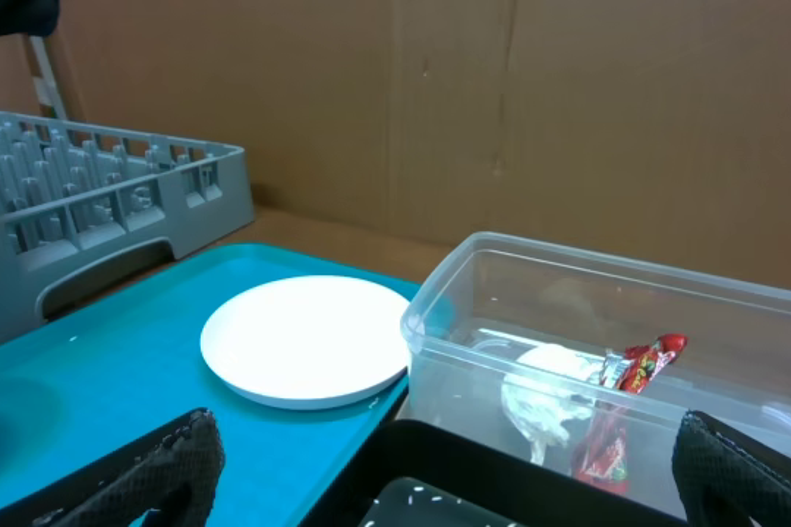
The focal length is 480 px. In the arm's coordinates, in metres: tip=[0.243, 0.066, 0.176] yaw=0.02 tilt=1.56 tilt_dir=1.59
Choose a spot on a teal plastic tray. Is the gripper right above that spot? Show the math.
Teal plastic tray: at (100, 375)
Where the gripper would land: below the image
Gap right in the image ≈ -0.258 m
Gap up in the image ≈ 0.224 m
Image right, in the arm's axes = (cos(yaw), sin(yaw)) = (cos(0.02), sin(0.02)) = (1.000, 0.020)
Image up, in the arm's axes = (-sin(yaw), cos(yaw)) = (-0.020, 1.000)
Move = gap right · image right + gap up · image up = -0.258 · (1.000, 0.020) + 0.224 · (-0.020, 1.000) = (-0.262, 0.219) m
Target = tip + move = (0.243, 0.066) + (-0.262, 0.219) = (-0.019, 0.285) m
Distance to move = √((-0.262)² + 0.219²) = 0.341 m
Lined up (within 0.02 m)? 0.341 ≥ 0.02, so no
